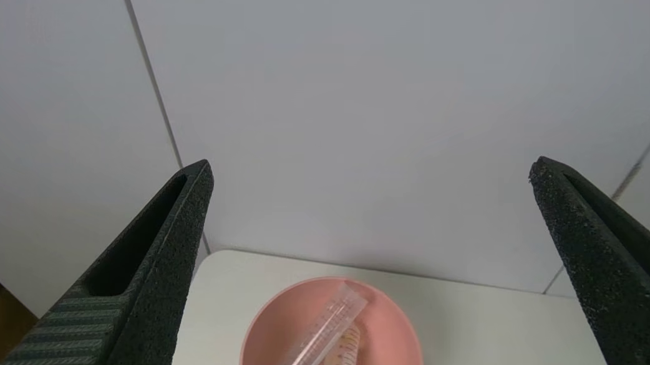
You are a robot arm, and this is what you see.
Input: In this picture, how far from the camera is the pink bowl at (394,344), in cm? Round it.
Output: 36cm, roughly.
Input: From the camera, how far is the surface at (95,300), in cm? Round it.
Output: About 7cm.
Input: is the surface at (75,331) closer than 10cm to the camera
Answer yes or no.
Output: Yes
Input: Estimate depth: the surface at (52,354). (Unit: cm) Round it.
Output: I'd estimate 6cm.
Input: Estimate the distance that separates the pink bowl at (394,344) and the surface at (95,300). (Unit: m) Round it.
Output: Approximately 0.33m.
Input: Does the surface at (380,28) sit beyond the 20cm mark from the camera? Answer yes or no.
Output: Yes
